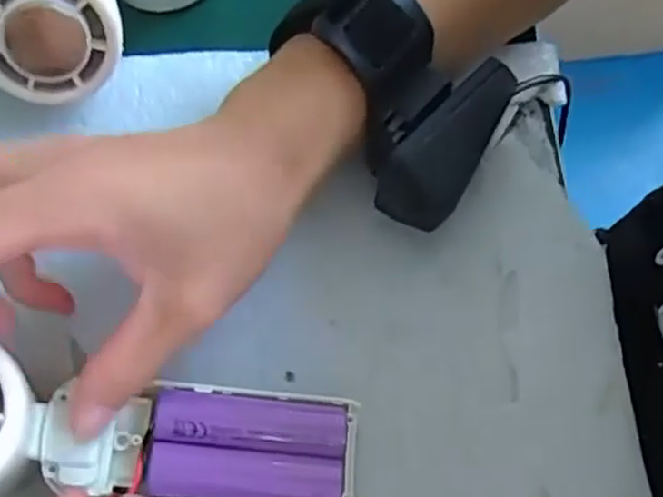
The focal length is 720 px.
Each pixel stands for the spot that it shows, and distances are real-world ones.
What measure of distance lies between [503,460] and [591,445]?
0.03 metres

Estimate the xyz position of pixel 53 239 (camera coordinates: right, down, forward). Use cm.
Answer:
(-7.7, -0.2, 19.8)

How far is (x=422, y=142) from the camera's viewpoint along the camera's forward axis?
10.68 inches

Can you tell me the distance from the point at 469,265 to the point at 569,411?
6.9cm

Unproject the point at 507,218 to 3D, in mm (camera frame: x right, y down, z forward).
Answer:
(71, -11, 299)

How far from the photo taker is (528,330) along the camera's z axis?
0.28 meters

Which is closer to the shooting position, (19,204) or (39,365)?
(19,204)

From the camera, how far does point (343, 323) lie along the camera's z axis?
0.926 feet

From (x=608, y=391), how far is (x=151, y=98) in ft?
0.72

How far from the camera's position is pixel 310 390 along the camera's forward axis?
0.27 meters

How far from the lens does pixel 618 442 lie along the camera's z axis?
0.27m

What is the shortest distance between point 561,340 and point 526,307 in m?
0.02

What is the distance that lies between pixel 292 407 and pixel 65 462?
7.8 cm

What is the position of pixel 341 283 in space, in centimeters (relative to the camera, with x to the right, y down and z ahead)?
(0.4, 1.5, 28.8)

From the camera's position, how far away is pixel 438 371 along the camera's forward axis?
27.6cm

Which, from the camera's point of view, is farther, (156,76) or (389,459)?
(156,76)

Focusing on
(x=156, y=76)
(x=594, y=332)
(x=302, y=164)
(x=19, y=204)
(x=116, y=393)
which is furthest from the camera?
(x=156, y=76)

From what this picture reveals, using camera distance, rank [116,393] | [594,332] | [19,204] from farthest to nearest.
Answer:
[594,332] → [116,393] → [19,204]

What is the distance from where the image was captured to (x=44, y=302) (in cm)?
25.0

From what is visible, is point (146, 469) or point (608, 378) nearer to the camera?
point (146, 469)

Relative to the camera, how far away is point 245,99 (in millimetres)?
268

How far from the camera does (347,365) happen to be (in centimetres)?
27.6

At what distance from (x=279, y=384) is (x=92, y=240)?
0.10 meters
